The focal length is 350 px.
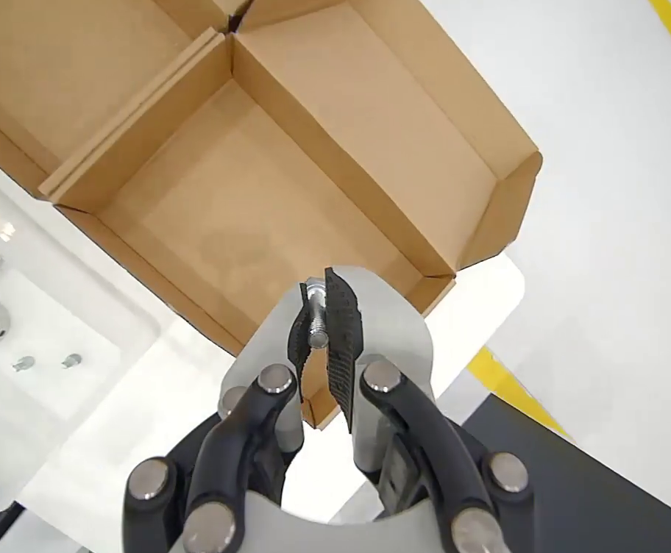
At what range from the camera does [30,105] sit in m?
0.350

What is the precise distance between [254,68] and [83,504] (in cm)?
49.6

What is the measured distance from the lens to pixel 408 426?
7.6 centimetres

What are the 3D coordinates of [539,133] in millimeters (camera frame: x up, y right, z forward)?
(506, 711, 1206)

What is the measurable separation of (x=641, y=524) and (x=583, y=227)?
3.245 ft

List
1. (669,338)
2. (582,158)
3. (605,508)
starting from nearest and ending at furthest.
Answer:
(605,508) → (582,158) → (669,338)

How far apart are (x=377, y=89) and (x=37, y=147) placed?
353 mm

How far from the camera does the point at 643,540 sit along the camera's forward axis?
1.876ft

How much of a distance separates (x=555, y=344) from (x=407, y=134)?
48.15 inches

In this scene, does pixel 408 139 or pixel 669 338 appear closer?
pixel 408 139

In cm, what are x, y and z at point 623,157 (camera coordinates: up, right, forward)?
(45.5, 108.0, 125.2)

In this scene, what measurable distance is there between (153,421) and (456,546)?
1.375 feet

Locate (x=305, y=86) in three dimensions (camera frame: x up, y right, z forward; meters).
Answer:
(0.178, -0.030, 0.335)

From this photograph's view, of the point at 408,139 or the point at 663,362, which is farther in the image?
the point at 663,362

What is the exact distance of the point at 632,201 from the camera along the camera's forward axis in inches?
50.05

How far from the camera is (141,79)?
366mm

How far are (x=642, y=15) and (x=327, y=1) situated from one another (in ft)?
5.217

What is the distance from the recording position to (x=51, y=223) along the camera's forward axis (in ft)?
1.185

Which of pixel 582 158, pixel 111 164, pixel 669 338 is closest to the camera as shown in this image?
pixel 111 164

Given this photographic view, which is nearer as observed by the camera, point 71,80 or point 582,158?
point 71,80

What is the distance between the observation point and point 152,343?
383mm

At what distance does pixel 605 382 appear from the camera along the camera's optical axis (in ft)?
4.336

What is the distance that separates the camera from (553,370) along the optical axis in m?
1.281
